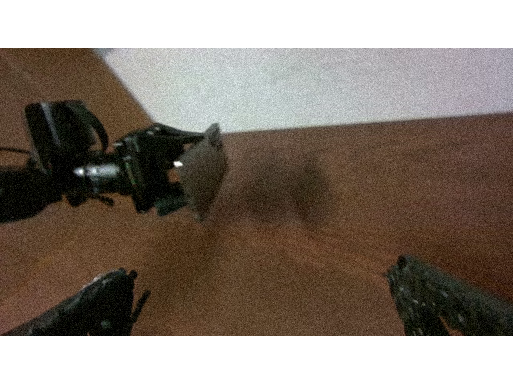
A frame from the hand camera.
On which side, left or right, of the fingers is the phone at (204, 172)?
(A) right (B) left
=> B
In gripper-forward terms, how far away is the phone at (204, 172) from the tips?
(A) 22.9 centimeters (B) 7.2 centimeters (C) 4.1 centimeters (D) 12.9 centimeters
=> A
